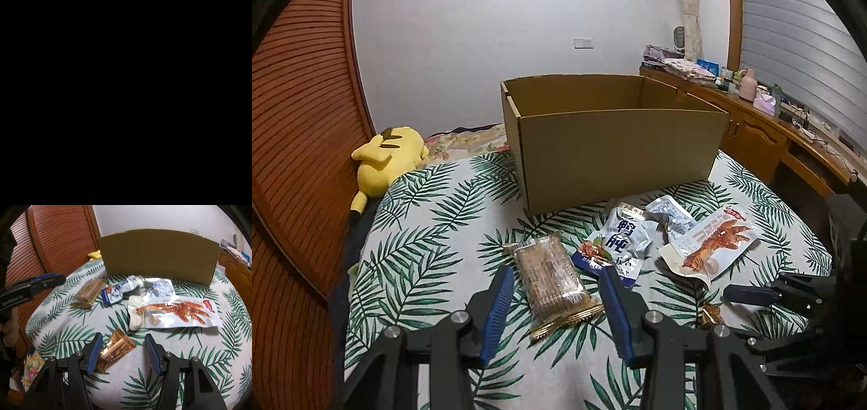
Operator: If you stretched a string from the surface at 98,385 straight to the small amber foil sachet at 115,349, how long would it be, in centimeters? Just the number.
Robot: 5.7
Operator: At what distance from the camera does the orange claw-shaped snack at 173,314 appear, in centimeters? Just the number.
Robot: 13.2
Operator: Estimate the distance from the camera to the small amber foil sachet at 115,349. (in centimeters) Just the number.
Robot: 11.3
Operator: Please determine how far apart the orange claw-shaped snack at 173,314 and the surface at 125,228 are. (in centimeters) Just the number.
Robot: 205.3
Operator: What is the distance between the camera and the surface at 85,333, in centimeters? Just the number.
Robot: 15.5
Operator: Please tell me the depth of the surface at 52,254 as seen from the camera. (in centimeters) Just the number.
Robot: 52.8
